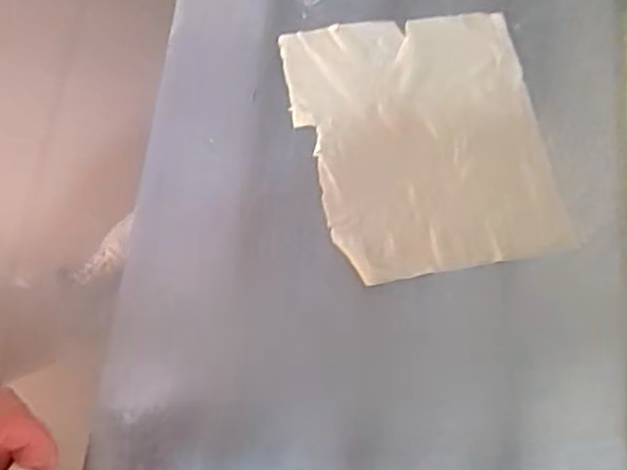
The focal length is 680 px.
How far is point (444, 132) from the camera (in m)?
0.55
